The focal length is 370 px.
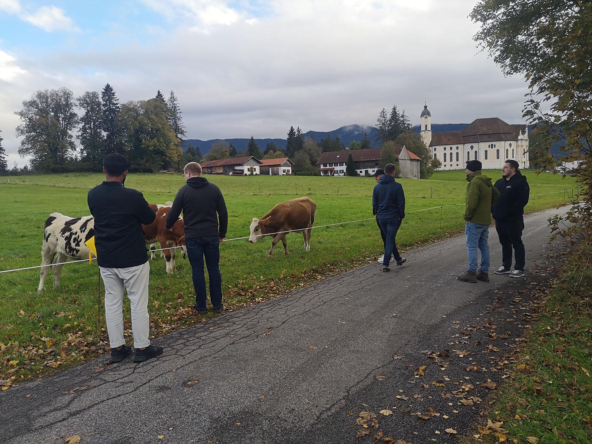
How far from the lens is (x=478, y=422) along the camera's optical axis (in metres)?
3.40

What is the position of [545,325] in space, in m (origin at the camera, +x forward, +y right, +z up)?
(5.41, 3.68, -1.52)

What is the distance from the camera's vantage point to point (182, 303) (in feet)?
23.4

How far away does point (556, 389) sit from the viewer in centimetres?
379

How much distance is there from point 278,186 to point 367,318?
147ft

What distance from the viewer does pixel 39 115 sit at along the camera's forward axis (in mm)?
67625

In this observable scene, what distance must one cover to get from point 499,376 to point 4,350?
6.65 metres

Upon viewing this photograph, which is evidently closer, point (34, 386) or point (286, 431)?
point (286, 431)

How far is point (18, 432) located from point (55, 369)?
1.46 meters

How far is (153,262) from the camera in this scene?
1059 cm

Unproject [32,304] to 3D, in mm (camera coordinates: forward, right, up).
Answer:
(7254, -5225, -1635)

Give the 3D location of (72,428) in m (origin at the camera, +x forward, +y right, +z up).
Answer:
(3.50, -2.14, -1.97)

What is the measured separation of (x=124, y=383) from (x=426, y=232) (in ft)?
44.8

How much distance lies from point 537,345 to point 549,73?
8530 millimetres

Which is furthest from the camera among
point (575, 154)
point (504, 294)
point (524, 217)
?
point (524, 217)

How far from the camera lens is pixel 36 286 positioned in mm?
8688

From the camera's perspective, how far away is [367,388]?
4035 mm

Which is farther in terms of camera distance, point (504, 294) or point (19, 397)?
point (504, 294)

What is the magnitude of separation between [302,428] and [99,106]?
89.9 metres

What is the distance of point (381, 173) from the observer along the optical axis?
32.1ft

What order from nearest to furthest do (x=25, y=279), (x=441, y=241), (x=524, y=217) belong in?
(x=25, y=279) < (x=441, y=241) < (x=524, y=217)

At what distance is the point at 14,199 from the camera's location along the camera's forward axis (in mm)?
32562

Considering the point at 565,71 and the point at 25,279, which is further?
the point at 25,279
